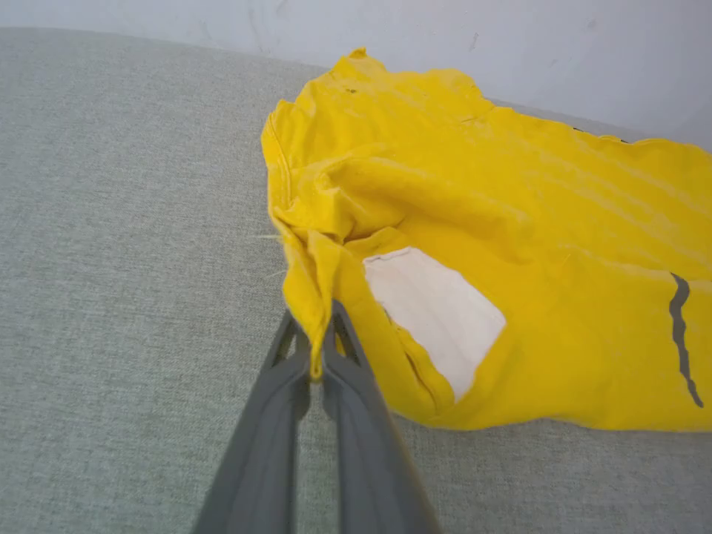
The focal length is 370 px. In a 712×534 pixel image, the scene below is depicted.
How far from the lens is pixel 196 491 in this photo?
11.9 centimetres

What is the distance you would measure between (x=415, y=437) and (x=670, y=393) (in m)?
0.112

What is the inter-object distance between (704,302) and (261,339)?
22.1 cm

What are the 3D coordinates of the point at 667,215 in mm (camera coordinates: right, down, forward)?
(209, -35, 253)

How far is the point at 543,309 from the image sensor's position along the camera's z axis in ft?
0.561

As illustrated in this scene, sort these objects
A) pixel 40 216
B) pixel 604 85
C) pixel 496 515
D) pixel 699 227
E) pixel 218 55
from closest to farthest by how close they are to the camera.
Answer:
pixel 496 515
pixel 40 216
pixel 699 227
pixel 218 55
pixel 604 85

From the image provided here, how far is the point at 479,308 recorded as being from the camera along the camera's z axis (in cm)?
16.1

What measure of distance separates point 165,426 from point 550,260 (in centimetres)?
18.4

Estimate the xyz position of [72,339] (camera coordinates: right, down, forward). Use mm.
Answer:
(-113, 29, 136)

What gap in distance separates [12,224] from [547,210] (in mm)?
286

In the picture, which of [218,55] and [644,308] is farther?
[218,55]

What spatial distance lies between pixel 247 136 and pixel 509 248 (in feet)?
0.557

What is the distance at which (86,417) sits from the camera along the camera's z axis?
12.3 cm

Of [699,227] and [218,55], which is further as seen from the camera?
[218,55]

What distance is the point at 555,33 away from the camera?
436mm

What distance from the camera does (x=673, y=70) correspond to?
1.544 feet

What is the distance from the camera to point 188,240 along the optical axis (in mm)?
171

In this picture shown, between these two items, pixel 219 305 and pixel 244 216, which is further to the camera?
pixel 244 216

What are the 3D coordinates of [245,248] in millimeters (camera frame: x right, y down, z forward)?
(-54, -9, 174)

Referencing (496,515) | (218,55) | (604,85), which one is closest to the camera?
(496,515)

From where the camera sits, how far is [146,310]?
0.484 ft

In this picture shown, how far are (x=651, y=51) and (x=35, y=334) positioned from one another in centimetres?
65.6

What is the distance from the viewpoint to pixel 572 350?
159mm
